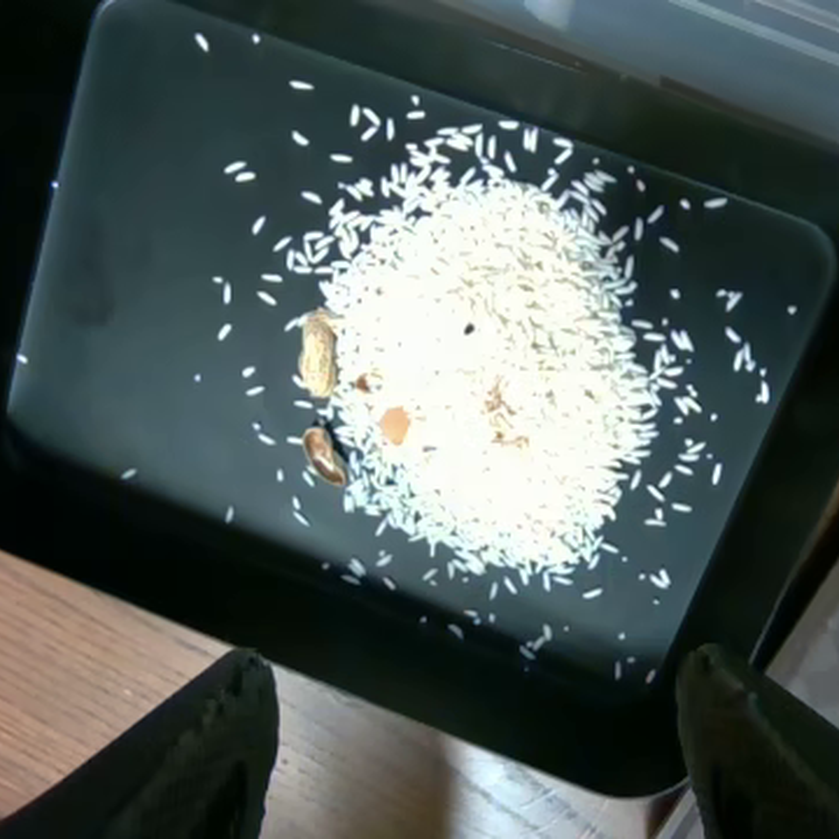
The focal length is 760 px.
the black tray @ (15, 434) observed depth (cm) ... 27.4
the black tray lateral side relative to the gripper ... left
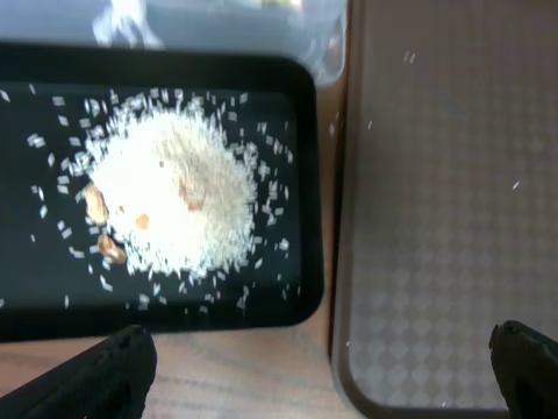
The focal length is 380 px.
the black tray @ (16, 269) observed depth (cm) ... 24.9
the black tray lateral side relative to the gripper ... left
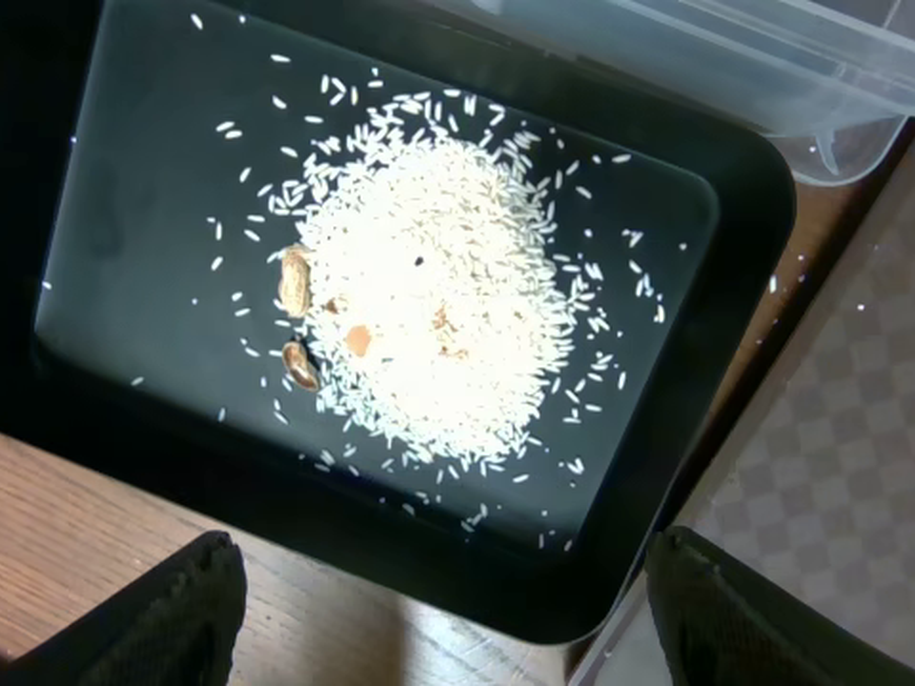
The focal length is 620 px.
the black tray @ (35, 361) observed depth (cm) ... 26.8
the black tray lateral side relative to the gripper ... left
